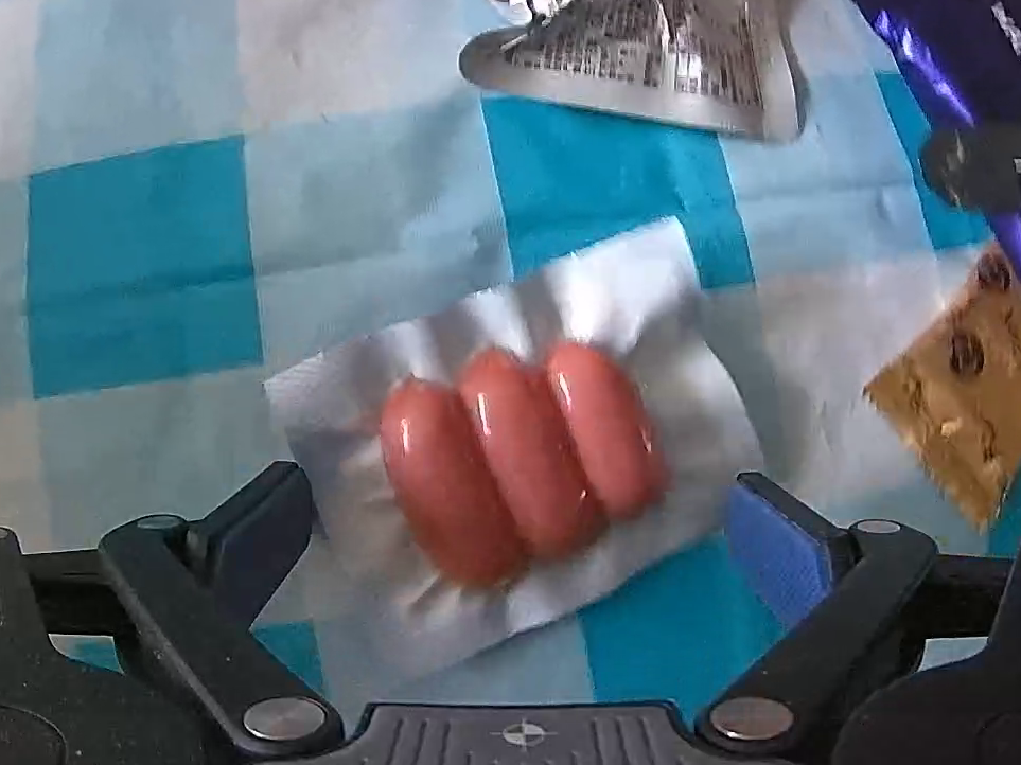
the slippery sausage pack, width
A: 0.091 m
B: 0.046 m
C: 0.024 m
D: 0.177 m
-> A
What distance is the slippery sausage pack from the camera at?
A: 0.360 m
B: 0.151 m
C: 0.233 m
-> B
